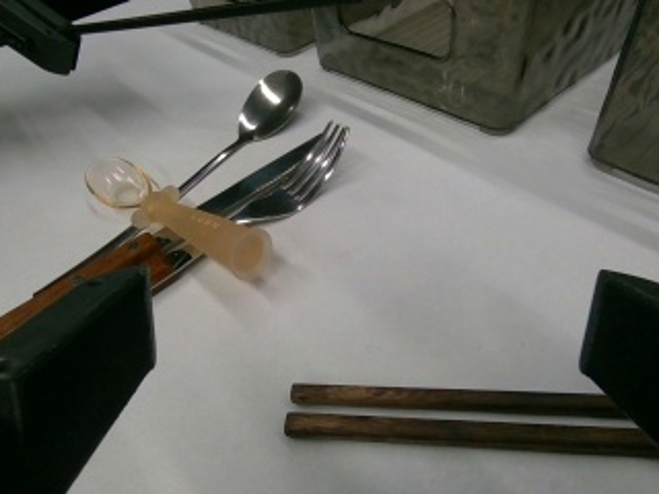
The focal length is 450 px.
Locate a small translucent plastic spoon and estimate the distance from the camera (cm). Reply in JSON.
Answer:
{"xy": [194, 227], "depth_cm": 18.5}

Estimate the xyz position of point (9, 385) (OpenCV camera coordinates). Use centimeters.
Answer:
(-3.8, 1.7, 5.2)

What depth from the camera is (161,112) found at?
30.4 cm

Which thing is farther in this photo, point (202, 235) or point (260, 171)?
point (260, 171)

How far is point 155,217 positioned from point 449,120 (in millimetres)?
160

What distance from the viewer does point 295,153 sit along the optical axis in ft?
0.78

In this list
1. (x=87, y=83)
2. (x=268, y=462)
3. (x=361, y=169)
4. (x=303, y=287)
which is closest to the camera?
(x=268, y=462)

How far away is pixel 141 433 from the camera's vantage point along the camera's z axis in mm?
146

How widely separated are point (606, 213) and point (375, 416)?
0.13 m

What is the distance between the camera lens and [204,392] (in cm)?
15.4

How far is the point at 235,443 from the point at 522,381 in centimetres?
9.2

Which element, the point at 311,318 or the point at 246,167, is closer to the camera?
the point at 311,318

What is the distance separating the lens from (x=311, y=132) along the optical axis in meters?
0.26

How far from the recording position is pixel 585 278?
6.41 inches

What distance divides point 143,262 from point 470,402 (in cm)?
13.9

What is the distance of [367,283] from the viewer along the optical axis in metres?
0.18

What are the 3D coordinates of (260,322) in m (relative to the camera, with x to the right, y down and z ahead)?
(-0.026, 0.029, 0.170)

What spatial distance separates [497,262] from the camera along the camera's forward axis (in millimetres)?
174

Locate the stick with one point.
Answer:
(213,11)
